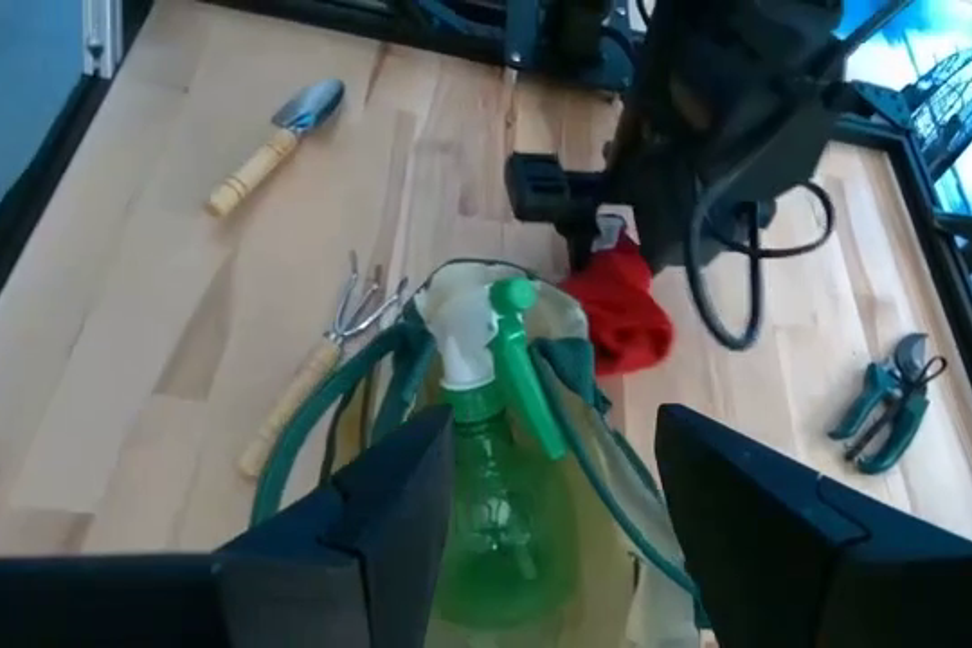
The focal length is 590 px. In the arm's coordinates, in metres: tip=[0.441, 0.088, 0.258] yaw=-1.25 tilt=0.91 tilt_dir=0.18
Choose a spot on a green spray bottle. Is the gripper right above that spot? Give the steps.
Green spray bottle: at (497, 486)
Where the gripper would land: (472, 557)
Error right in the picture ≈ 0.009 m
Error up in the picture ≈ 0.028 m
Picture right, in the arm's axes = (cos(yaw), sin(yaw)) = (cos(-1.25), sin(-1.25)) = (0.315, -0.949)
Picture up, in the arm's axes = (-sin(yaw), cos(yaw)) = (0.949, 0.315)
Move = error right · picture right + error up · picture up = 0.009 · (0.315, -0.949) + 0.028 · (0.949, 0.315) = (0.029, 0.000) m
Target = tip + move = (0.441, 0.088) + (0.029, 0.000) = (0.470, 0.088) m
Length of the move = √(0.029² + 0.000²) = 0.029 m
Lined up (within 0.02 m)? 0.029 ≥ 0.02, so no
